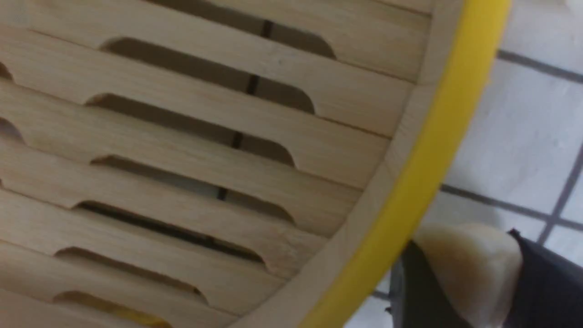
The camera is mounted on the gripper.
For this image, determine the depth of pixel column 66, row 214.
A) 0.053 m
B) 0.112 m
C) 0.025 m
B

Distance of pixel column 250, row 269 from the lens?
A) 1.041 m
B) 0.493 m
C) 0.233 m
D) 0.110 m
D

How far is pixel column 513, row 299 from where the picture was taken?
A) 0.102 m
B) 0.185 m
A

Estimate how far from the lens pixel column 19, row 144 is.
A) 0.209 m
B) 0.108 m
B

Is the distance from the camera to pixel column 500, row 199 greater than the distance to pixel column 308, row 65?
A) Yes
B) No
A

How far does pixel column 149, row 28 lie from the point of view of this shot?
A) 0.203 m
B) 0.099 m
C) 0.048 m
B

